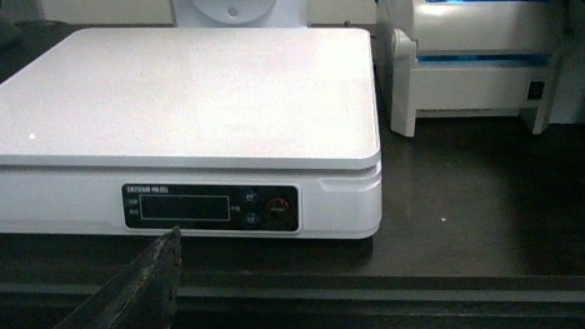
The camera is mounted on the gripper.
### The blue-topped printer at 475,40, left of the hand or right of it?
Confirmed: right.

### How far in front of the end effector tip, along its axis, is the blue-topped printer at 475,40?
404 millimetres or so.

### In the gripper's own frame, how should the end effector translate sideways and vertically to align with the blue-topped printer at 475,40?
Go 126 millimetres right and 102 millimetres down.

